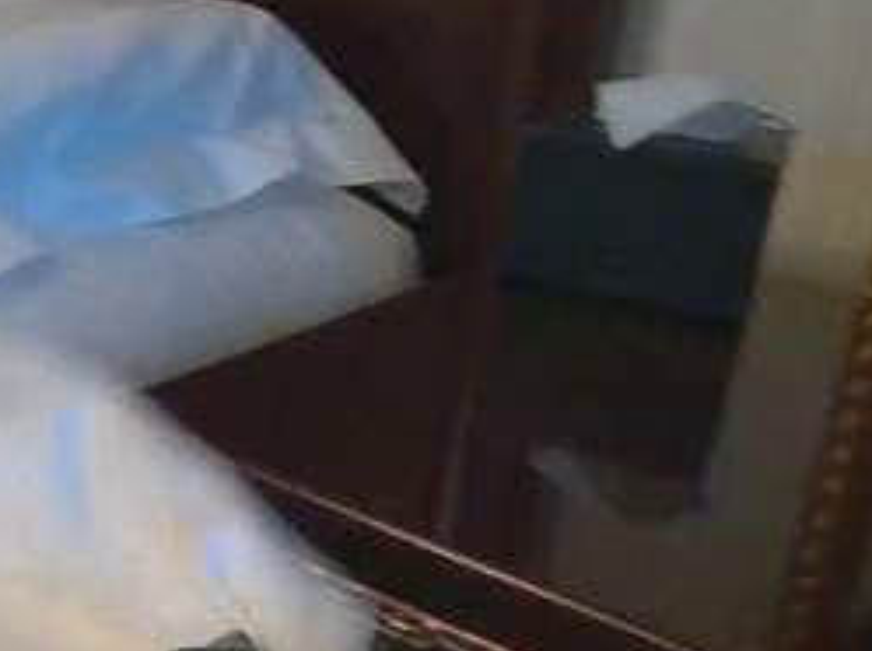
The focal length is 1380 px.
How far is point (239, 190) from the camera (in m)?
0.796
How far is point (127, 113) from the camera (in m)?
0.748
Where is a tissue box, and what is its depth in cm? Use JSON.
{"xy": [656, 229], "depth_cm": 64.9}
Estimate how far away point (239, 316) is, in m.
0.747
